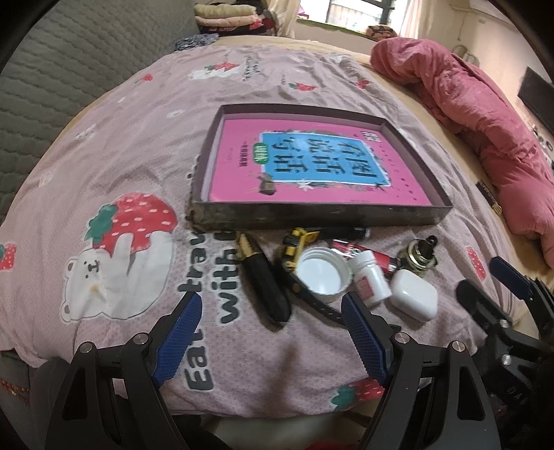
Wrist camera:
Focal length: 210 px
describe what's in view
A shallow dark box with a pink and blue inside sits on strawberry-patterned fabric, with a cluster of small black, white, yellow and metallic items in front and black gripper parts at the edge.
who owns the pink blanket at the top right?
Can't tell who owns it from the photo.
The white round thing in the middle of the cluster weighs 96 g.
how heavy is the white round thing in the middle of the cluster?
It weighs 96 g.
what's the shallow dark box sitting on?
the patterned fabric
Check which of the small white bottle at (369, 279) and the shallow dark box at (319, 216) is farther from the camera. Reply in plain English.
The shallow dark box is deeper.
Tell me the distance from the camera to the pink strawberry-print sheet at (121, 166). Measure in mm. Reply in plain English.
It's about 235mm away.
